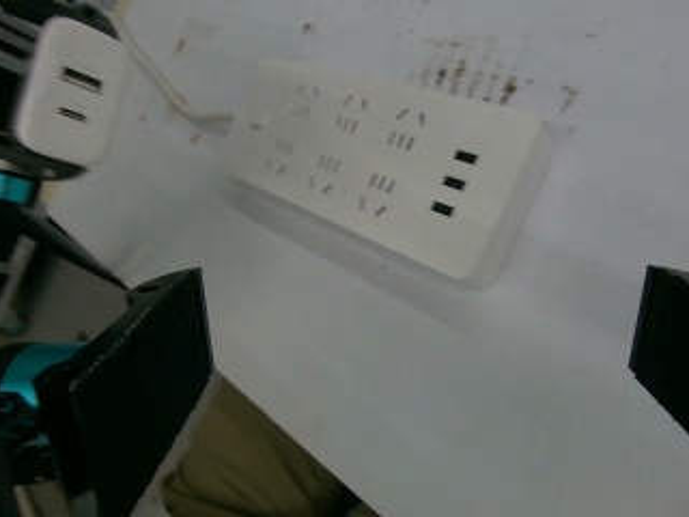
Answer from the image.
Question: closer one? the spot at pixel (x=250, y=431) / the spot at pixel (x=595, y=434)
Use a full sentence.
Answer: Out of the spot at pixel (x=250, y=431) and the spot at pixel (x=595, y=434), closest to the camera is the spot at pixel (x=595, y=434).

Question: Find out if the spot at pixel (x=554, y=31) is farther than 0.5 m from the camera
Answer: no

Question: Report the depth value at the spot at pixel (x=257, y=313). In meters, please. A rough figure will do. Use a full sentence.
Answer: The z-distance from the camera to the spot at pixel (x=257, y=313) is 0.33 m.

